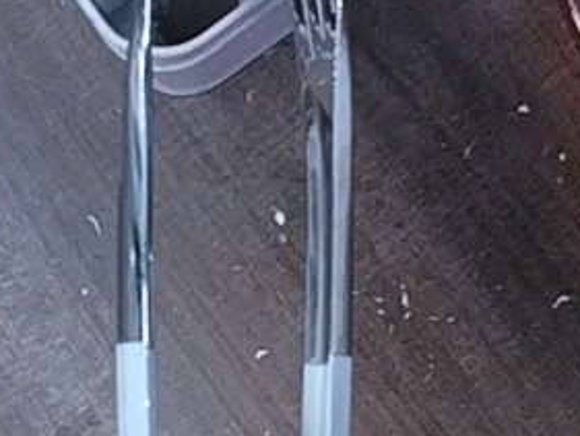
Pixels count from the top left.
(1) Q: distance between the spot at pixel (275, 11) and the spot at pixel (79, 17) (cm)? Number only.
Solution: 7.8
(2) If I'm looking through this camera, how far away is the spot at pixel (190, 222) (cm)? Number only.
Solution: 22.6
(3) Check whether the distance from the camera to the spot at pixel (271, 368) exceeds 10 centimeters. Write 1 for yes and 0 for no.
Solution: 1
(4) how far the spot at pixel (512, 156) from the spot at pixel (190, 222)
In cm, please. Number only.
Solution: 11.0
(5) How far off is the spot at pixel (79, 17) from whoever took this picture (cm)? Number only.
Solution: 22.4
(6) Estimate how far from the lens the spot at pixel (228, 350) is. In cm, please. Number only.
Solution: 22.8
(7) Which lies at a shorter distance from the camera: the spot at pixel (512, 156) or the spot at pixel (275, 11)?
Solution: spot at pixel (275, 11)
